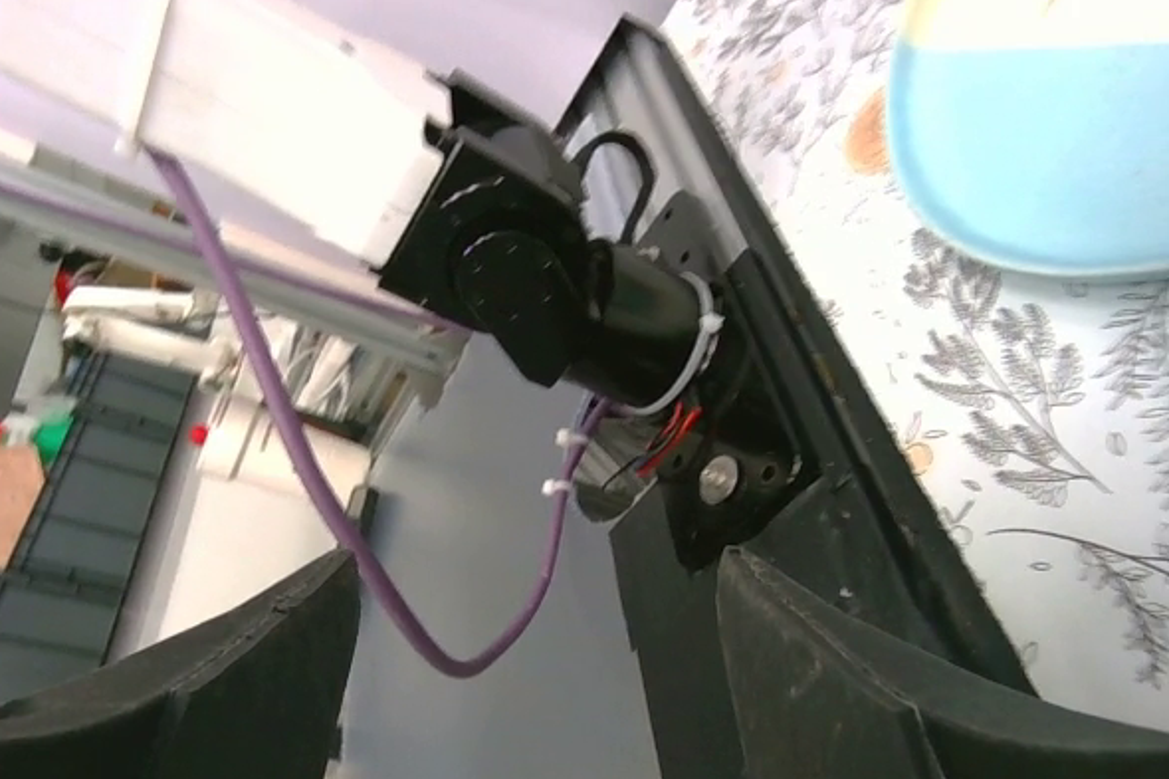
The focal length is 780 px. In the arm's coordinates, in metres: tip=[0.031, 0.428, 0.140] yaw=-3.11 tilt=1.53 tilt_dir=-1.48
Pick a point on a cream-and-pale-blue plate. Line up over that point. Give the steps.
Cream-and-pale-blue plate: pixel (1031, 94)
Spot straight below the gripper: (951, 690)
Error right in the picture ≈ 0.085 m
Error up in the picture ≈ 0.157 m
Picture right, in the arm's axes = (cos(yaw), sin(yaw)) = (cos(-3.11), sin(-3.11)) = (-1.000, -0.032)
Picture up, in the arm's axes = (-sin(yaw), cos(yaw)) = (0.032, -1.000)
Move = error right * picture right + error up * picture up = 0.085 * (-1.000, -0.032) + 0.157 * (0.032, -1.000) = (-0.080, -0.160) m
Target = tip + move = (0.031, 0.428) + (-0.080, -0.160) = (-0.049, 0.268) m
Distance to move = sqrt((-0.080)^2 + (-0.160)^2) = 0.179 m
Lined up before moving (within 0.02 m)? 0.179 >= 0.02, so no
